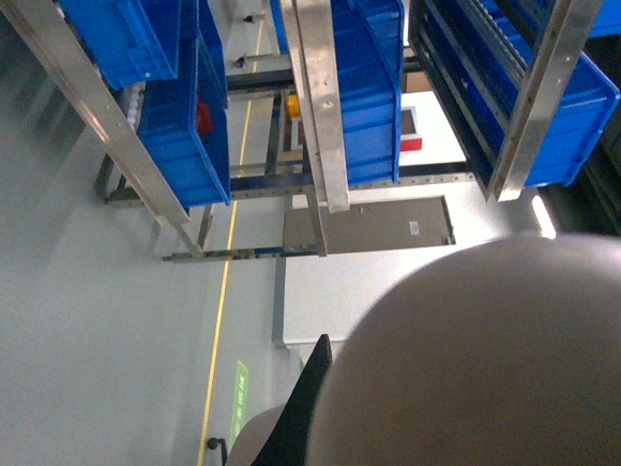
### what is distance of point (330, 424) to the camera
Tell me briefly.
7.3 centimeters or so.

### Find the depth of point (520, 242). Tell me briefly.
Looks like 7.6 centimeters.

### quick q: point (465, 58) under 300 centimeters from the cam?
yes

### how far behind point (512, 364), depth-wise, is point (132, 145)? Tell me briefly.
Point (132, 145) sits 115.3 centimeters further back.

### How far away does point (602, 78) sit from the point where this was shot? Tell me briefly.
It's 106.9 centimeters away.

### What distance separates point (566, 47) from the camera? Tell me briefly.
Looks like 93.2 centimeters.

